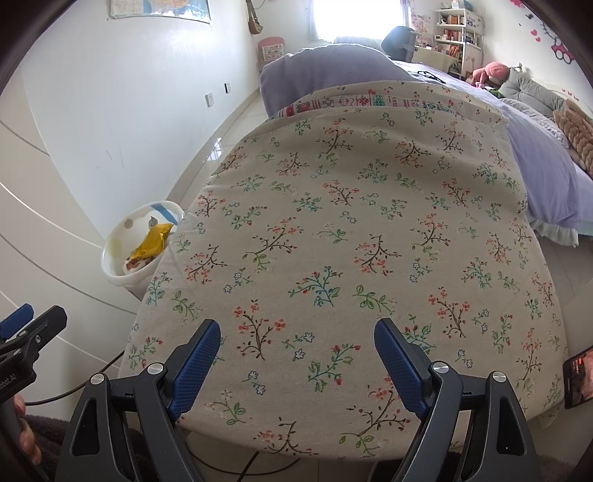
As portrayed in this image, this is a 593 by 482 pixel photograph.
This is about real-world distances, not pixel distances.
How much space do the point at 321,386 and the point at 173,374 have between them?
0.458ft

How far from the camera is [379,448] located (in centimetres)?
13.2

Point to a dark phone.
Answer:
(580, 378)

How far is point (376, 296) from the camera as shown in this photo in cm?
21.8

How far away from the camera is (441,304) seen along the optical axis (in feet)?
0.666

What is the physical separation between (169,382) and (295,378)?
13.6 centimetres

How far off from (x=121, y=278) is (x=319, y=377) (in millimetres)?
314

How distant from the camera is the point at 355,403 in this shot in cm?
16.0

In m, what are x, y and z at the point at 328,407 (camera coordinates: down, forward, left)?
(0.122, 0.160, -0.025)

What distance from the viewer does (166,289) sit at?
241mm

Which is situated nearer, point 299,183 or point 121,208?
point 299,183

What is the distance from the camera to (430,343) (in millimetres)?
181

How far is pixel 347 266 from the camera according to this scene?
24.2 centimetres

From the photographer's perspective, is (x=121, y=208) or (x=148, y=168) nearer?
(x=121, y=208)

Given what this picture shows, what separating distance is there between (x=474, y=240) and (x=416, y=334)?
17.4 cm

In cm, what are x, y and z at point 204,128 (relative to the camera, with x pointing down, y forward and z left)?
(-75.9, 106.9, 53.9)

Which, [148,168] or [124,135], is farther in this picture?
[148,168]

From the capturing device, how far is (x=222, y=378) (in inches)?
7.10
